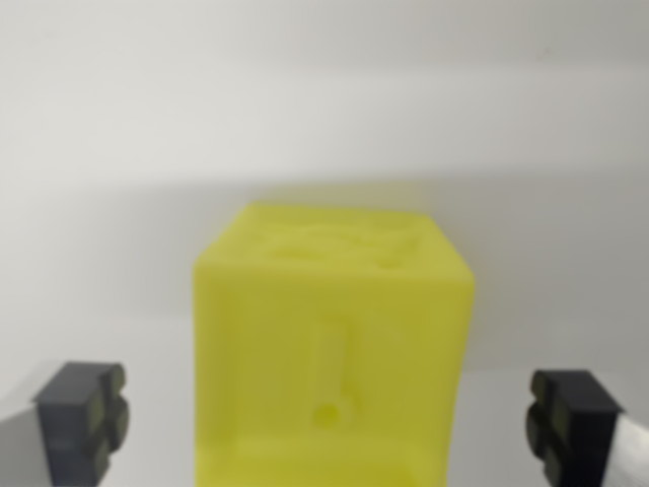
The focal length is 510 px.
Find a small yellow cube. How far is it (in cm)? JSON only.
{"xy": [332, 311], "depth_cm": 10.3}
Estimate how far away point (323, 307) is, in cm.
10.3
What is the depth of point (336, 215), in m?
0.14
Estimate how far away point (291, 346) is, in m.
0.10
